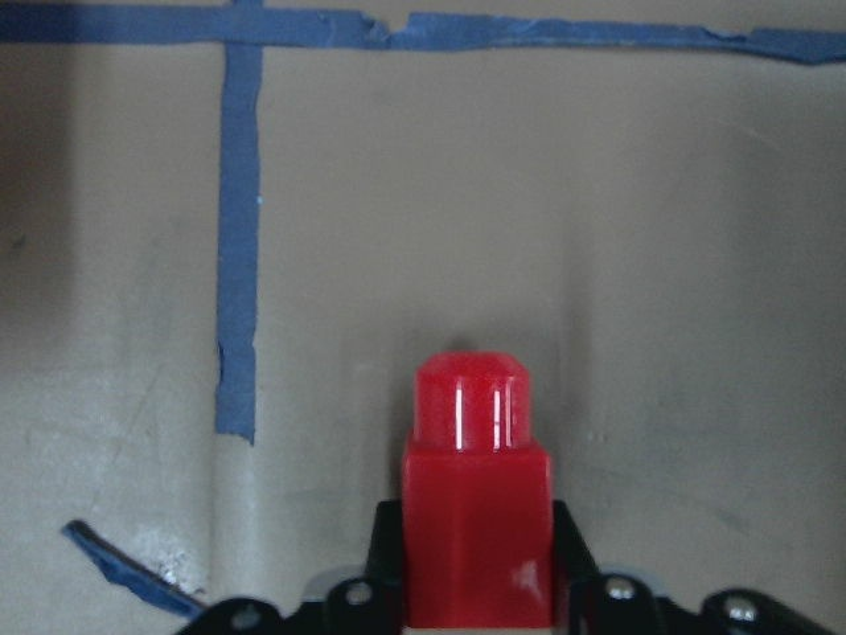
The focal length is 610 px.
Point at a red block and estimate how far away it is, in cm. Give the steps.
Position in the image: (477, 490)
Endpoints: (402, 490), (550, 490)
Apparent span = 550 - 402 = 148 px
Real span ≈ 3.1 cm
Distance from the camera = focal length · real span / apparent span = 610 · 3.1 / 148 = 12.8 cm
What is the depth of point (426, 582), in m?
0.129
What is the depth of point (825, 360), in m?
0.164
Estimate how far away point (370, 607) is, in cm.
10.9
